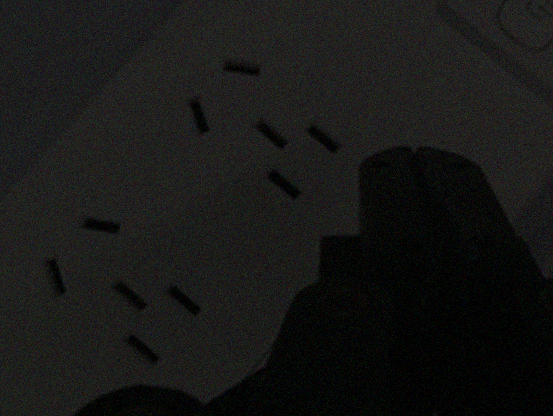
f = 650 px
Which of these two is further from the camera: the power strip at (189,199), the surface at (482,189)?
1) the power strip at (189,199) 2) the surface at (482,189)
1)
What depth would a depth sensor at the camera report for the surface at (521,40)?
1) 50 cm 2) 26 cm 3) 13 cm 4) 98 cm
3)
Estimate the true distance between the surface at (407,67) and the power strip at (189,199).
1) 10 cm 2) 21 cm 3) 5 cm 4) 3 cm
3)
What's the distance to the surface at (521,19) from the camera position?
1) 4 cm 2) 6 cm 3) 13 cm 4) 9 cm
3)
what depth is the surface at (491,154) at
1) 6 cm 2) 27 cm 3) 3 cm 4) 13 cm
4)
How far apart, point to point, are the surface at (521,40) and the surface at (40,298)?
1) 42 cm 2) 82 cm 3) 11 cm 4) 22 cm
3)
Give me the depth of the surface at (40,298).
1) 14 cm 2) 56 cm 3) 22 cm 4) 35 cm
1)
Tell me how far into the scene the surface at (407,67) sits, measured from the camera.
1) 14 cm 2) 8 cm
1)
